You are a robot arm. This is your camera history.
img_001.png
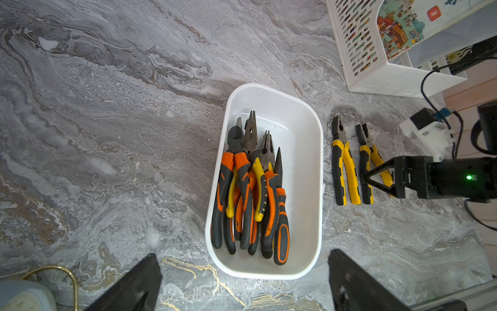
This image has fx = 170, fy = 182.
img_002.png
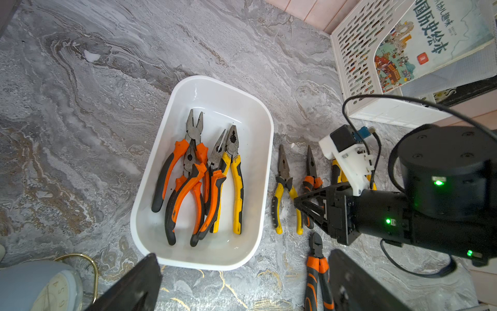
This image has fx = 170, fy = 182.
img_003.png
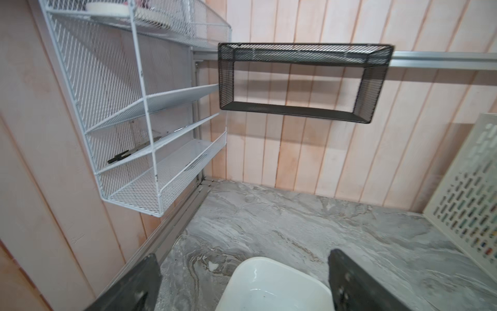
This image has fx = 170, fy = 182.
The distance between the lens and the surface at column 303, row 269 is 35.0 cm.
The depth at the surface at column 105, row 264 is 33.1 cm.
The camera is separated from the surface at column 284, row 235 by 41.7 cm.
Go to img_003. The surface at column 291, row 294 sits 30.4 cm from the camera.
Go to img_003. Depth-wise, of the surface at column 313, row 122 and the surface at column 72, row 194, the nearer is the surface at column 72, row 194.
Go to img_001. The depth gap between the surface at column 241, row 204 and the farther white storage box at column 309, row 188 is 4.3 cm.
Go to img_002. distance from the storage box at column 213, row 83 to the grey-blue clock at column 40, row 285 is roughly 27.7 cm
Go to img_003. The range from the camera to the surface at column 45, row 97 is 23.1 cm.
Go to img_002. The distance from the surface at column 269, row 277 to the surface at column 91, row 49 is 45.2 cm.
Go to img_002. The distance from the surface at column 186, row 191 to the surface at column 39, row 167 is 18.4 cm.
